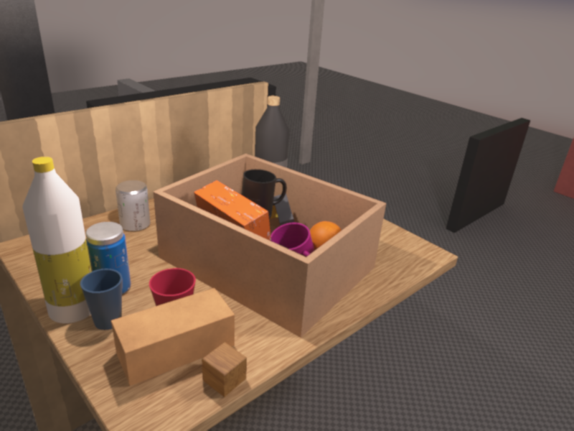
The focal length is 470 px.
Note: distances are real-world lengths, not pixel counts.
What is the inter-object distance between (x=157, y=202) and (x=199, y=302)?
0.898 feet

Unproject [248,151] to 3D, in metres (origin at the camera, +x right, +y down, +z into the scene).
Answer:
(-0.129, -0.216, 1.598)

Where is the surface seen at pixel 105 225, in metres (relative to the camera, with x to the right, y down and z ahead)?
(-0.356, 0.020, 0.933)

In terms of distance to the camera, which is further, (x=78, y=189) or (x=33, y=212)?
(x=78, y=189)

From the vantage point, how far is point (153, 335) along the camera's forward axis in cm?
77.5

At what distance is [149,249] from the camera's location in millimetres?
1119

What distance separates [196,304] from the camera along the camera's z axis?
84.7 cm

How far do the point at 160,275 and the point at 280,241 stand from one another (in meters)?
0.261

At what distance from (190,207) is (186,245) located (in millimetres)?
96

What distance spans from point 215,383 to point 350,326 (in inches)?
11.68

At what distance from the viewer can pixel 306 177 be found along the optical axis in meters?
1.117

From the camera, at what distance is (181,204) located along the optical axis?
0.968 m

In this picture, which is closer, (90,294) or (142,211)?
(90,294)

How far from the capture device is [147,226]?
119.8 centimetres

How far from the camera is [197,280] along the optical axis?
1028 millimetres

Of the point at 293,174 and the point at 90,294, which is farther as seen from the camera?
the point at 293,174

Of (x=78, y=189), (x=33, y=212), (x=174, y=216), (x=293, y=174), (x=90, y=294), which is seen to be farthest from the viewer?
(x=78, y=189)

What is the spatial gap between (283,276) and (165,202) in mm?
316

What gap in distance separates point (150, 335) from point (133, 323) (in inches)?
1.69

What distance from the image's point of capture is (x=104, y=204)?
131.7 centimetres

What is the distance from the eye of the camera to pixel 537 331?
2132 mm

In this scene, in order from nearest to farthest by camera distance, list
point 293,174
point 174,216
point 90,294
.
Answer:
point 90,294 < point 174,216 < point 293,174

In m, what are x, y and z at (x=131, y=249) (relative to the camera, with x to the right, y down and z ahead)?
(-0.365, 0.080, 1.115)
